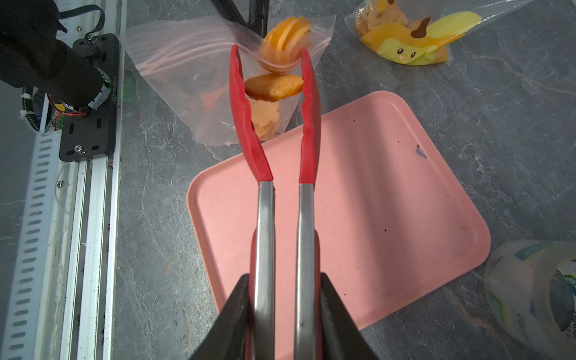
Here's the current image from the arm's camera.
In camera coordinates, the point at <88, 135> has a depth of twenty-eight centimetres.
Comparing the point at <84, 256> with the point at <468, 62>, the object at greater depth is the point at <468, 62>.
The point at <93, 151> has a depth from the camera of twenty-eight centimetres.
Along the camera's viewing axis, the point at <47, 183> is twenty-eight centimetres out.
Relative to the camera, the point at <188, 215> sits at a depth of twenty-six centimetres.
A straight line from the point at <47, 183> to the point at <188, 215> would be twenty-one centimetres long.
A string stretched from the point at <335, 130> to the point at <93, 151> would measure thirty-three centimetres.
